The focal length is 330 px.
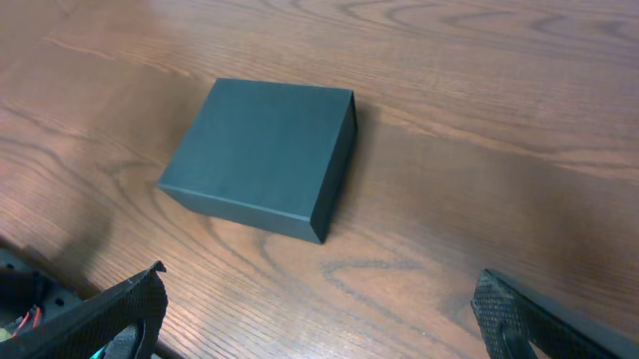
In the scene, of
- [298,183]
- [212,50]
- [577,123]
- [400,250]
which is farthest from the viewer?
[212,50]

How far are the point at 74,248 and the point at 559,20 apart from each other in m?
0.818

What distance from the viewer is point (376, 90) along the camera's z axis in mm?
505

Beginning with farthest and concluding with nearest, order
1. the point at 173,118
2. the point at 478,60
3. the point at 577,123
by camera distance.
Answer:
the point at 173,118, the point at 478,60, the point at 577,123

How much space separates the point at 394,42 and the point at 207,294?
48.6 cm

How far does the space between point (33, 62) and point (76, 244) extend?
0.546 m

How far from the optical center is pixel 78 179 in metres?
0.536

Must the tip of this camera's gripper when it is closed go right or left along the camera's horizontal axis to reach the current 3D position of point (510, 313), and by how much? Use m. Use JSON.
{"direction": "right", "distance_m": 0.047}

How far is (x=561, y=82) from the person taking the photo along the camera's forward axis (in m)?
0.449

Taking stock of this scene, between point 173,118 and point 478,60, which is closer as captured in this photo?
point 478,60

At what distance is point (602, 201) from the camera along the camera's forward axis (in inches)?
14.27

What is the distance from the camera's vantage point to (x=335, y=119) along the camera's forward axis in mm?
387

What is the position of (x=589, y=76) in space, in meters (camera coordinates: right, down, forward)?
(0.379, -0.141, 0.445)

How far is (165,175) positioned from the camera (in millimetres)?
395

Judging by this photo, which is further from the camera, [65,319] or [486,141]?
[486,141]

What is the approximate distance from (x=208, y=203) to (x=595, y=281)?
0.426 m

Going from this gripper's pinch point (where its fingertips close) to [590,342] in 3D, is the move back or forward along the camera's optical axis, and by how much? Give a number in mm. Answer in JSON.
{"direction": "back", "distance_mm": 38}

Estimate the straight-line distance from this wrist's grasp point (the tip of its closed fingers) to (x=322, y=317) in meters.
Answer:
0.292

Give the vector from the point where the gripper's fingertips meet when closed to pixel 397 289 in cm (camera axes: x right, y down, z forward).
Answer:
(9.1, 9.0, 26.5)

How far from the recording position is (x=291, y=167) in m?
0.365

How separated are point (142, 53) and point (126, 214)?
1.256 ft

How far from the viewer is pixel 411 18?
1.873 ft

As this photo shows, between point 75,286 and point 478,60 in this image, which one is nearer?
point 75,286

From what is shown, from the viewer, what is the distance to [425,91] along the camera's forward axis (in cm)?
48.6

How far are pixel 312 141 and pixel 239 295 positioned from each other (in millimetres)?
205

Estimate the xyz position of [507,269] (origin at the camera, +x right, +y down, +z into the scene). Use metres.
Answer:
(0.207, 0.100, 0.348)

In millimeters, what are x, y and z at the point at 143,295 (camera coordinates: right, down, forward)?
(-45, 31, 84)
